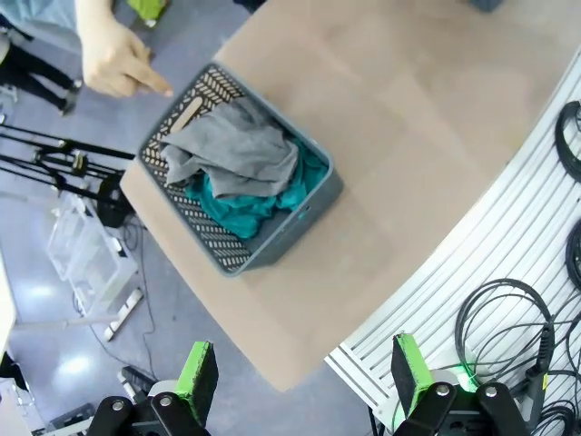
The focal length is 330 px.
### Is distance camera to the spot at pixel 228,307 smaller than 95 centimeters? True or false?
True.

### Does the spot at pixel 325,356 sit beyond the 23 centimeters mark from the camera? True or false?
True.

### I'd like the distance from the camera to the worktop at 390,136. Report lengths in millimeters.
512 millimeters.

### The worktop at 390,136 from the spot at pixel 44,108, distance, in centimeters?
345.6 centimeters.

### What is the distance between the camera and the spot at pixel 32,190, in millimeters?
2084 millimeters.

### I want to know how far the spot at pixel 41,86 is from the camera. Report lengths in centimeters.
187.1 centimeters.

